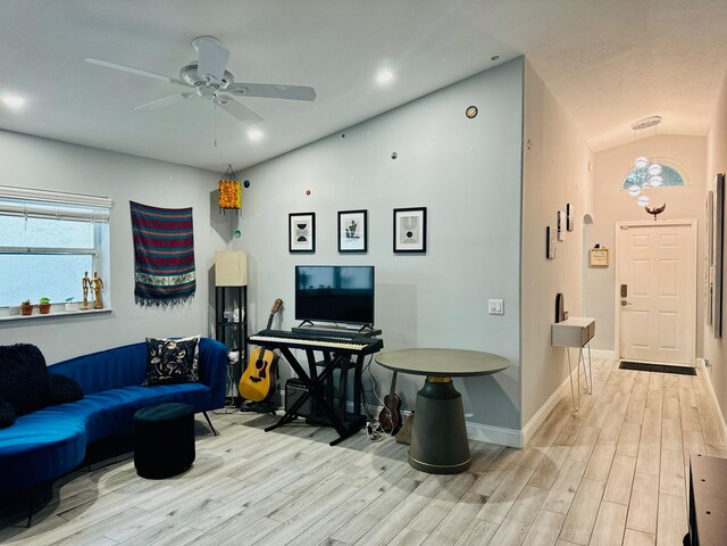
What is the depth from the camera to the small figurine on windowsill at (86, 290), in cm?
407.0
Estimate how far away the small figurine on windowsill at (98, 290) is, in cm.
414.5
